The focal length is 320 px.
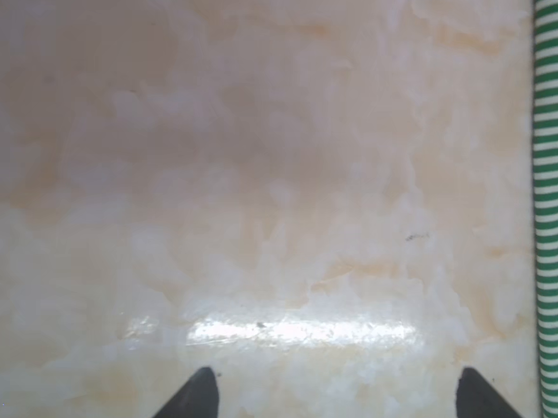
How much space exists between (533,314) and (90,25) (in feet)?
1.05

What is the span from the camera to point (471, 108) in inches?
7.31

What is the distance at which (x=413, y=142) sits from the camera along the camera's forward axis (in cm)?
18.5

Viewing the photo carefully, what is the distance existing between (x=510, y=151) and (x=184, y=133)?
20.3 centimetres

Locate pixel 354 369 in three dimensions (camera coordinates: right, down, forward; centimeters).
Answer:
(5.0, 9.6, 20.2)

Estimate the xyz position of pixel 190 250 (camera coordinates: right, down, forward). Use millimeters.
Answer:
(-45, 20, 183)

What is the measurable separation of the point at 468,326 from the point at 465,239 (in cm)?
5.9

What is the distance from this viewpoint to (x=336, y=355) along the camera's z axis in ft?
0.65

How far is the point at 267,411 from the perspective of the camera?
199mm

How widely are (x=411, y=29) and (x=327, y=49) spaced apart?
0.174 feet

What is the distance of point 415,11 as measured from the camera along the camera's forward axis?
0.17m

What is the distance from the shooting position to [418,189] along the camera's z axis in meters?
0.19

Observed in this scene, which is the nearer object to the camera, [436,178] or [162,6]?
[162,6]

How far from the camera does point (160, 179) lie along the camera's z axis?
176mm

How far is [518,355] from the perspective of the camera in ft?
0.70

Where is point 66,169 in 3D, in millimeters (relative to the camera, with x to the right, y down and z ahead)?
(-98, -18, 172)

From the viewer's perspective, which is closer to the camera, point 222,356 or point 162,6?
point 162,6

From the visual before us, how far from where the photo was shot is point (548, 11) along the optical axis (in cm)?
17.7

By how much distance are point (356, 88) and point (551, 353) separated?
0.23 meters

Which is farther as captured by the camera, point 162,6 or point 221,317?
point 221,317

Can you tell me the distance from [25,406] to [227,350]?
9.7cm
